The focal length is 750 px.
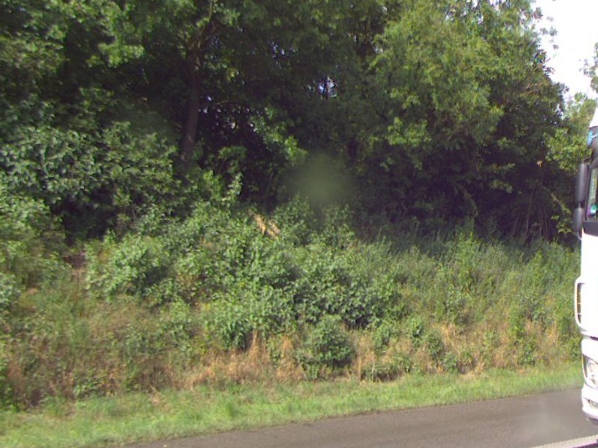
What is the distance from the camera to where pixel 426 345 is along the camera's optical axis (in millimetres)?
14637

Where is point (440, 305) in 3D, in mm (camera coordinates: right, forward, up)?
(3088, 15957, -1707)

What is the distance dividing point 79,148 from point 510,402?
9.01 meters

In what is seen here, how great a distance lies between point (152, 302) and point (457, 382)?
528 cm

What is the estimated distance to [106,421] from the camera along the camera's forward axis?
30.5 ft

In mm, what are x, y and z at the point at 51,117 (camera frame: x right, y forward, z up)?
(-4451, 14591, 1830)

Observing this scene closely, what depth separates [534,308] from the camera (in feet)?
57.4

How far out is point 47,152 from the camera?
14142 mm

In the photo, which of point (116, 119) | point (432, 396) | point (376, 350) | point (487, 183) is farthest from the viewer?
point (487, 183)

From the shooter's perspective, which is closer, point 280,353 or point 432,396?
point 432,396

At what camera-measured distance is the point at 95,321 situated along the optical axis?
39.3 ft

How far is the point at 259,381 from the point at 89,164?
205 inches

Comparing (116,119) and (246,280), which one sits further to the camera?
(116,119)

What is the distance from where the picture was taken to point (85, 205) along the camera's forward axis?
15198mm

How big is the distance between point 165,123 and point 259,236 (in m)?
4.21

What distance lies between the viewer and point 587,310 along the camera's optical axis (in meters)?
6.99

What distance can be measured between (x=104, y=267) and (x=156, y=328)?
1920 millimetres

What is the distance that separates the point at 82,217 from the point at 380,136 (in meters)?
7.60

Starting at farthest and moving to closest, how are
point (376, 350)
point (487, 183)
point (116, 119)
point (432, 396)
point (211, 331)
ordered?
1. point (487, 183)
2. point (116, 119)
3. point (376, 350)
4. point (211, 331)
5. point (432, 396)

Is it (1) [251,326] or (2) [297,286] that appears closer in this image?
(1) [251,326]

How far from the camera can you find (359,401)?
1025cm

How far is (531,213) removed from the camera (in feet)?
77.1

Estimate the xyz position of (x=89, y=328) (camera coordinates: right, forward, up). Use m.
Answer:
(-3.00, 11.28, -1.48)
